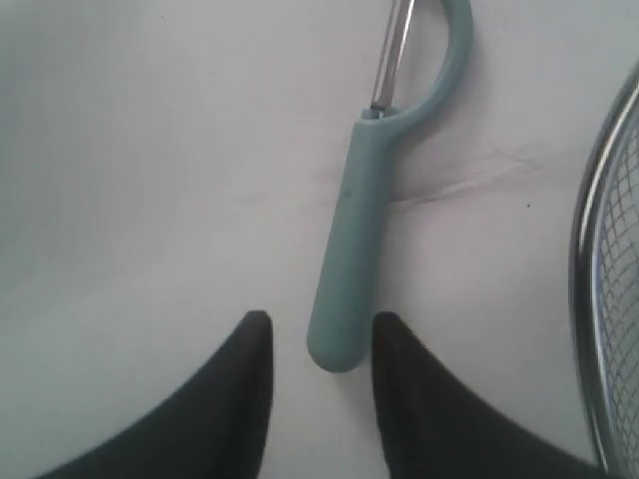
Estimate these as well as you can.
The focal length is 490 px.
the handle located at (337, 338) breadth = 0.7 inches
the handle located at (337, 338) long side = 3.7 inches
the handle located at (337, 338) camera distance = 7.2 inches
